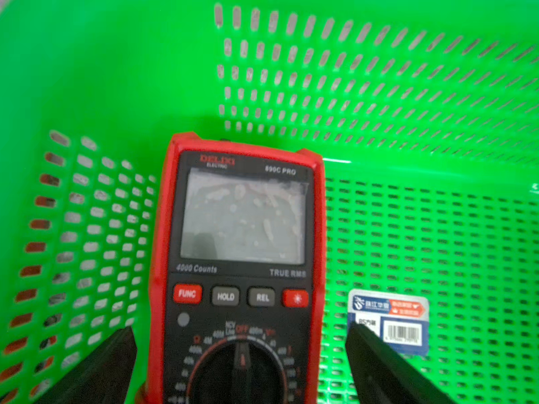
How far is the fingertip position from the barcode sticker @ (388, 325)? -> about 11.1 cm
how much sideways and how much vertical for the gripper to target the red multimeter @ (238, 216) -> 0.1 cm to the left, then 3.9 cm up
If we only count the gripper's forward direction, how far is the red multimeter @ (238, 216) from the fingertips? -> about 2.6 cm
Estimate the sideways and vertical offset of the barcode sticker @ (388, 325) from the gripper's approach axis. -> 9.6 cm to the right, then 4.2 cm down
